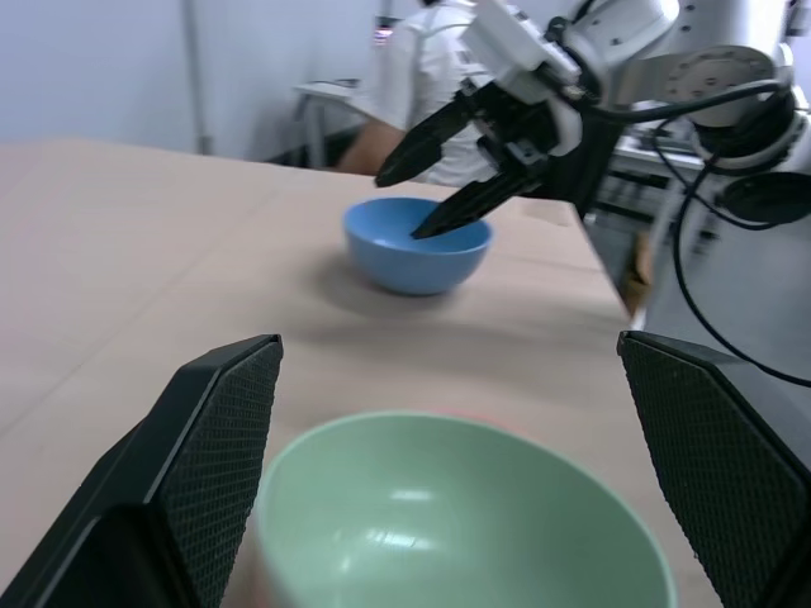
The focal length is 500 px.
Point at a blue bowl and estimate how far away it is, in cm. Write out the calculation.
Location: (387, 259)
Edges: (349, 246), (487, 246)
Apparent size = 487 − 349 = 138 px
Physical size ≈ 11.0 cm
Distance = focal length × physical size ÷ apparent size = 500 × 11.0 ÷ 138 = 39.9 cm
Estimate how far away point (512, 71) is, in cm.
25.6
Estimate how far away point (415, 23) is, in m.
1.026
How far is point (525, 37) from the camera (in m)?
0.245
